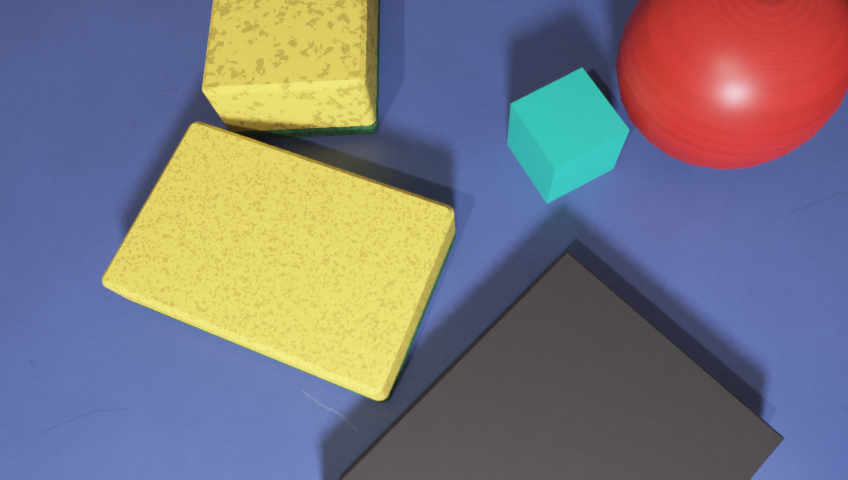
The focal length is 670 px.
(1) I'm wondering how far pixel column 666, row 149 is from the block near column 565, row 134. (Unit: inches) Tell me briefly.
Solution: Best guess: 1.4 in.
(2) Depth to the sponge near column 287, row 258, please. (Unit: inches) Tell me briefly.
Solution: Its depth is about 9.2 in.
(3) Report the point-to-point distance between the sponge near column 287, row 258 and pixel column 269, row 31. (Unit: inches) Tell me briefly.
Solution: approx 3.5 in
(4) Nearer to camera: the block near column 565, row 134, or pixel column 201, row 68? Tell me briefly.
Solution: It looks like the block near column 565, row 134 is nearer.
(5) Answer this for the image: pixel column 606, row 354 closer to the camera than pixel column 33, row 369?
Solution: Yes
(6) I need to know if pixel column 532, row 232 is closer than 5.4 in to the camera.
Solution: No
